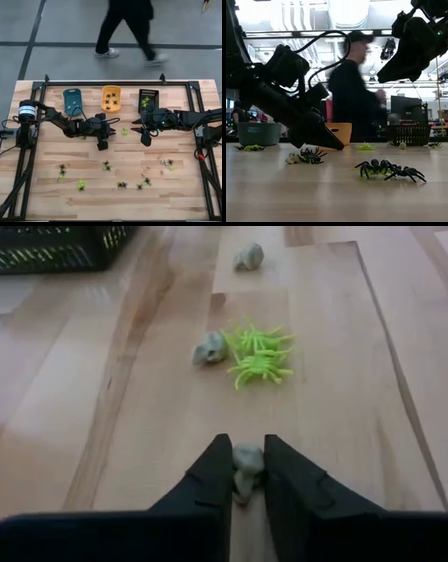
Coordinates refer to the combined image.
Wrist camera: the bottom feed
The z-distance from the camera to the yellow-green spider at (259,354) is 5.3 inches.
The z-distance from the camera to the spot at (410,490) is 3.8 inches.
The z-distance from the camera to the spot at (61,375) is 6.1 inches.
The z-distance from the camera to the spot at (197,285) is 7.2 inches.
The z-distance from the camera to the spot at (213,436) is 4.7 inches.
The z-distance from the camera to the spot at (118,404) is 5.4 inches.
